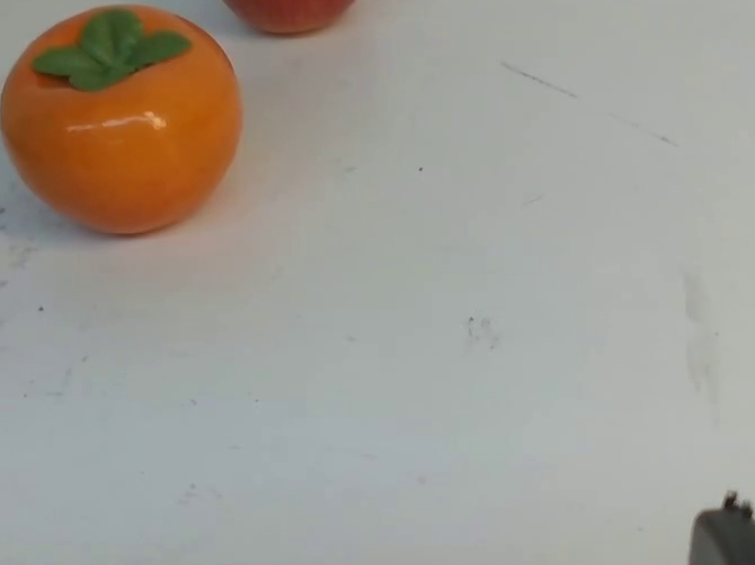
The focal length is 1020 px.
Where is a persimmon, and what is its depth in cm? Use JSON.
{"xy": [120, 122], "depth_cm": 33.3}
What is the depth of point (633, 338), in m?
0.315
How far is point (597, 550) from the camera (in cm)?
26.0
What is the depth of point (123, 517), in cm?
28.0
